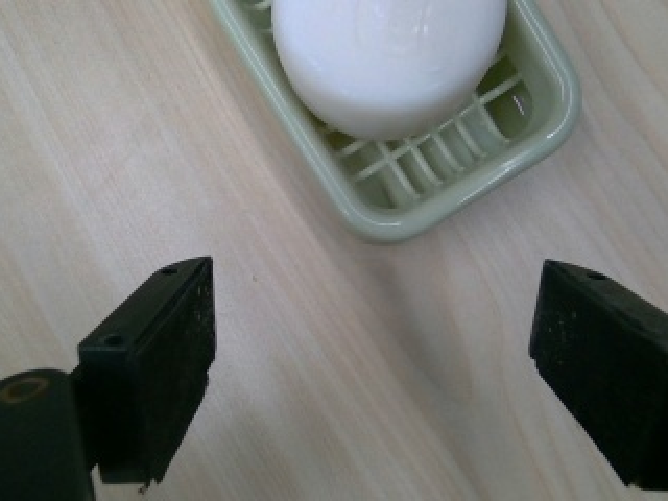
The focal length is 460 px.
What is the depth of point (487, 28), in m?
0.118
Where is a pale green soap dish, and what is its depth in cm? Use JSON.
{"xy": [399, 182], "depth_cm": 16.1}
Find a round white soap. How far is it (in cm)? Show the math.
Pixel: (387, 59)
Opposite edges: (284, 69), (485, 69)
Apparent span = 485 − 284 = 201 px
Physical span ≈ 5.4 cm
Distance = focal length × physical span ÷ apparent span = 460 × 5.4 ÷ 201 = 12.4 cm
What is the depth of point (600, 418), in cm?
7.6
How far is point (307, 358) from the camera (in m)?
0.178
